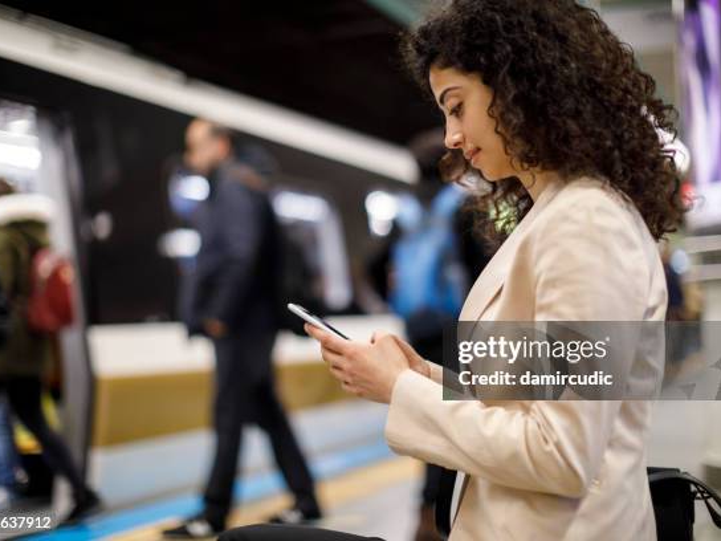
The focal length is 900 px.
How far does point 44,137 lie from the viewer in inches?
190

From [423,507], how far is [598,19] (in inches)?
115

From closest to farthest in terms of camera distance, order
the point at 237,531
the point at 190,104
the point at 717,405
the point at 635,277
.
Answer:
the point at 635,277 → the point at 237,531 → the point at 717,405 → the point at 190,104

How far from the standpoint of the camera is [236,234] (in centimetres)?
465

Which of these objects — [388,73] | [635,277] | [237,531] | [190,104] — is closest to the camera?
[635,277]

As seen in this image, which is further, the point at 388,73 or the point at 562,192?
the point at 388,73

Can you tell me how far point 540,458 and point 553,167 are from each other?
451mm

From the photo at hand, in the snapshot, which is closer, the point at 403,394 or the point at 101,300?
the point at 403,394

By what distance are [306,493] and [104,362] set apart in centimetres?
139

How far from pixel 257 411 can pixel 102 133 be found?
1911mm

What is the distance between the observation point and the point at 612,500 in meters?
1.26

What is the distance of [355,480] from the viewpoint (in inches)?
241

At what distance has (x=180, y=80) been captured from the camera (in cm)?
604

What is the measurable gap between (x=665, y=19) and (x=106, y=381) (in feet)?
11.2

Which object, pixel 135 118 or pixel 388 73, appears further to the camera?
pixel 388 73

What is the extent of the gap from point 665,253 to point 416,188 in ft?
3.88

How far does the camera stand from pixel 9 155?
4.44m

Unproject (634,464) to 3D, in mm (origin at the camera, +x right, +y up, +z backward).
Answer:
(390, -277, -1281)

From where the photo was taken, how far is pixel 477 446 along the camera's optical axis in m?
1.25

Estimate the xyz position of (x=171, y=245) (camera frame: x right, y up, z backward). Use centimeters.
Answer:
(-122, 16, -585)

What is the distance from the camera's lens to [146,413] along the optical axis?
540 centimetres

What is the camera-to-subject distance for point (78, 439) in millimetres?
4922

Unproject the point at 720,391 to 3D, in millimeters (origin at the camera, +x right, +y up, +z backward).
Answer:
(952, -321, -2375)
